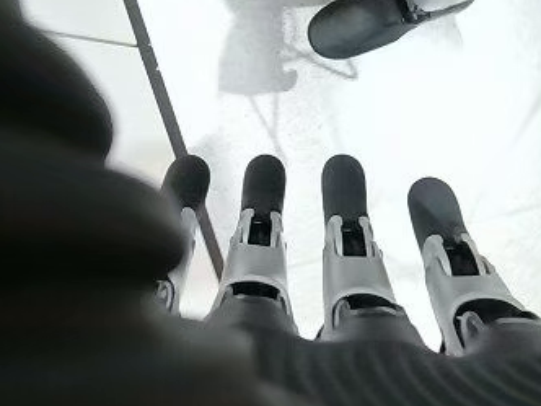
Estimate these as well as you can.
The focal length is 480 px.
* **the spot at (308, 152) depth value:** 52 cm
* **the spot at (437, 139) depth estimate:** 50 cm
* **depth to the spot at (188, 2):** 51 cm
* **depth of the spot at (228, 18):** 51 cm
